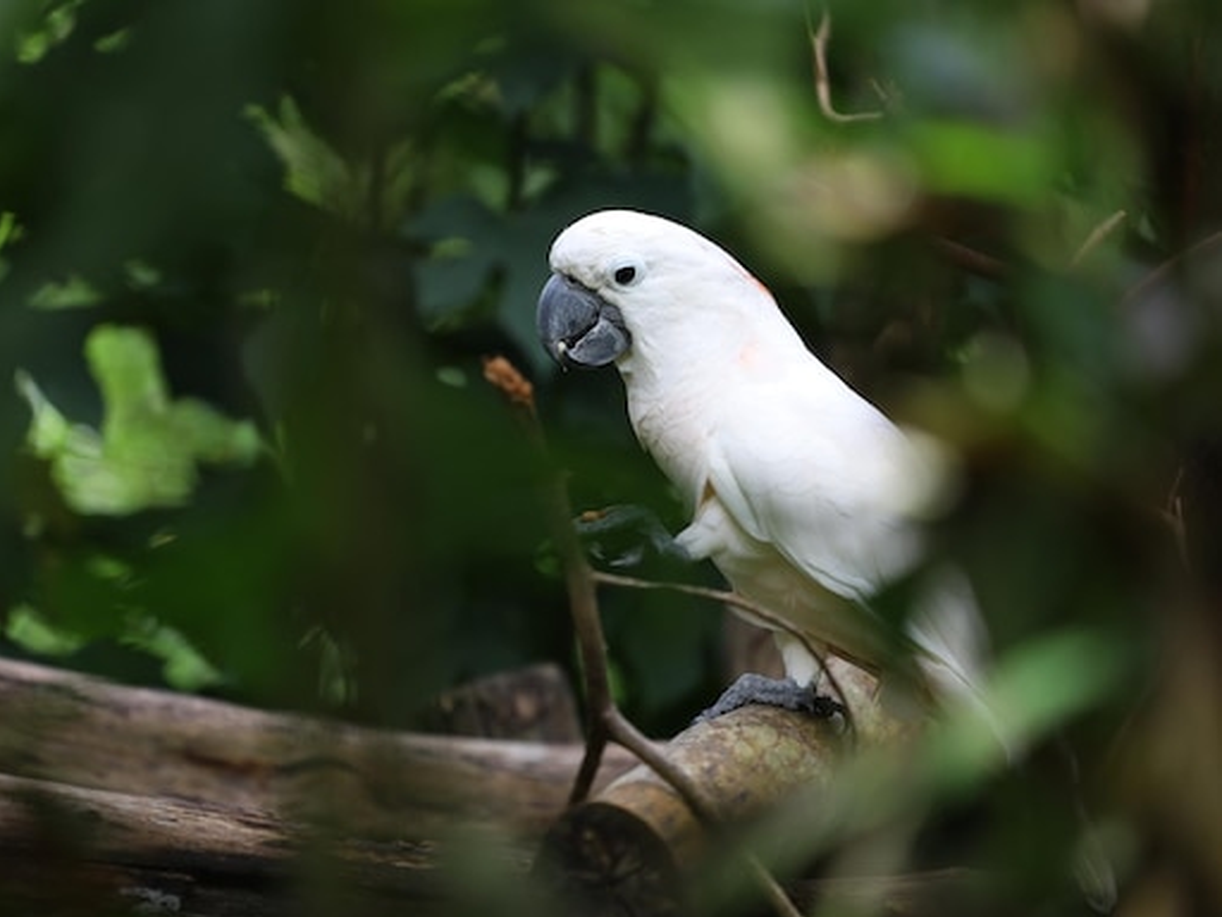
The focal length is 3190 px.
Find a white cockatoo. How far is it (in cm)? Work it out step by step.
Location: (776, 469)
Edges: (581, 220), (1111, 903)
Size in pixels = √((1111 - 581)² + (903 - 220)²) = 865 px
Physical size ≈ 46.8 cm
Distance from the camera = focal length · physical size / size in pixels = 3190 · 46.8 / 865 = 172.6 cm
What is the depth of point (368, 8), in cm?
90.0
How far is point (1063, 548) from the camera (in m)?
1.00
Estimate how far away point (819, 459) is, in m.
1.69
